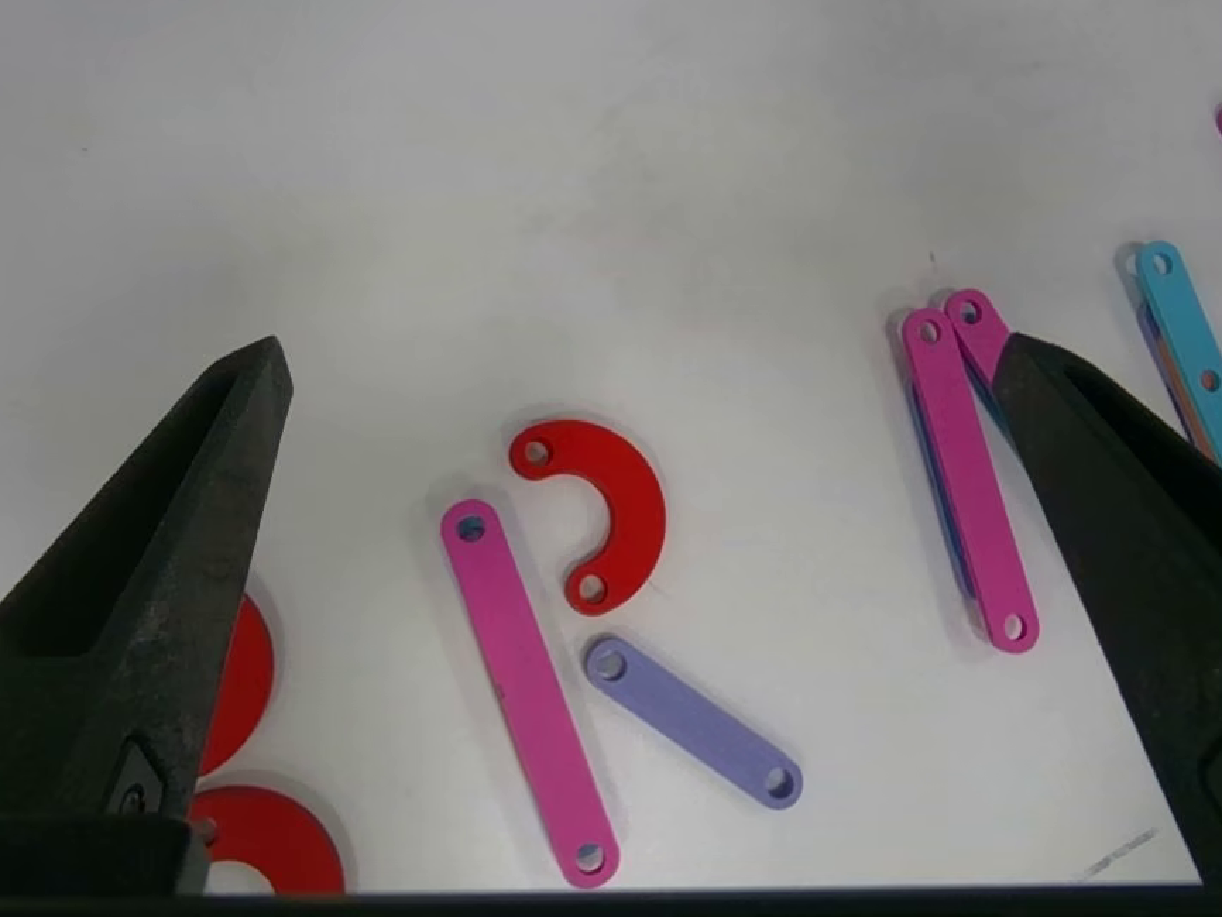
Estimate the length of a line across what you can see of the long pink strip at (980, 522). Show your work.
True size ≈ 12.9 cm
Opposite edges: (918, 310), (1018, 652)
Size in the image = √((1018 - 918)² + (652 - 310)²) = 356 px
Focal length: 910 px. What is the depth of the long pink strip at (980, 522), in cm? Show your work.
Depth = focal length × true size / size in the image = 910 × 12.9 / 356 = 33.0 cm
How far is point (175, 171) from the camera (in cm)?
31.8
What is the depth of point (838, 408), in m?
0.34
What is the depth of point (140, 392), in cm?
30.2
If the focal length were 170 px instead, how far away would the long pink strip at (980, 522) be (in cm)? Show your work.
Depth = focal length × true size / size in the image = 170 × 12.9 / 356 = 6.2 cm
